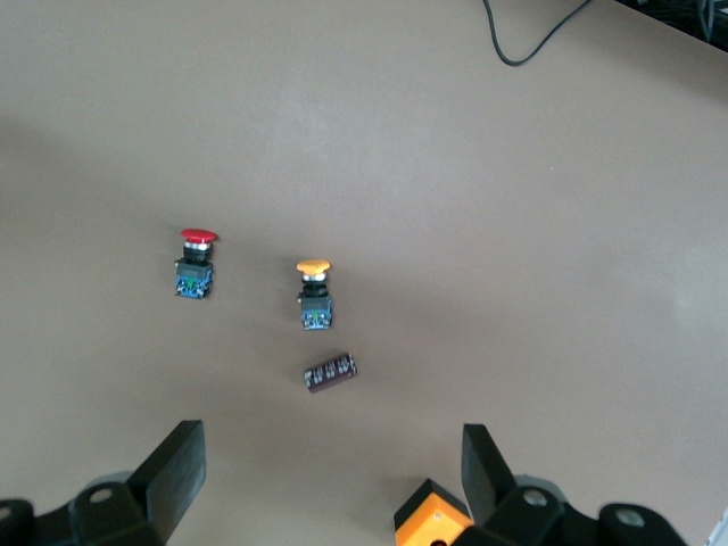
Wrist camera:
**does the red-capped button at <193, 236> fall within 200 millimetres of gripper tips
(yes/no)**
no

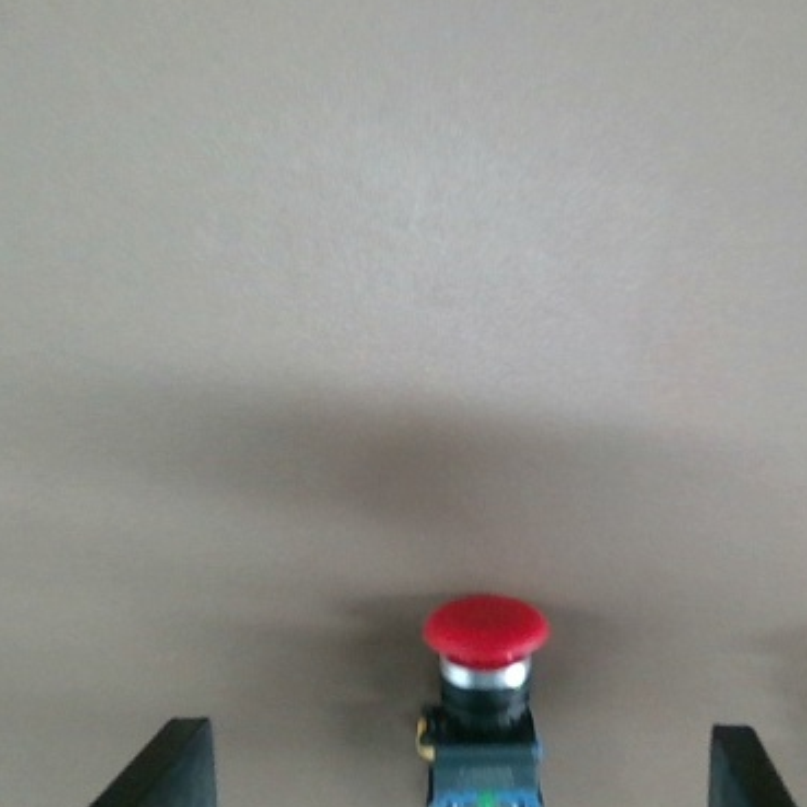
**does the red-capped button at <484, 633> fall within 200 millimetres of gripper tips
(yes/no)**
yes

